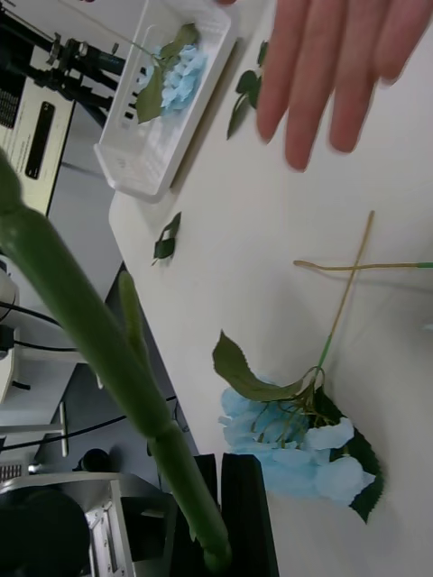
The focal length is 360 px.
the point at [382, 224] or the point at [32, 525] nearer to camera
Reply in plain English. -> I'd say the point at [382, 224].
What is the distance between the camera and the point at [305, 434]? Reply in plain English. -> 309 mm.
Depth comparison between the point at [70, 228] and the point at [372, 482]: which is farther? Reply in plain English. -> The point at [70, 228] is further away.
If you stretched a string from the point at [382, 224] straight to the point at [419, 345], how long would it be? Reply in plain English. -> It's about 120 mm.
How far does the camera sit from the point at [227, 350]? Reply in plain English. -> Around 356 mm.
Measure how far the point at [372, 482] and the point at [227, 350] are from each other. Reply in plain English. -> My estimate is 168 mm.
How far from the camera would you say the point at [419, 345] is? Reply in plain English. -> About 296 mm from the camera.
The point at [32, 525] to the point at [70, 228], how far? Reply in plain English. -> They're about 2444 mm apart.
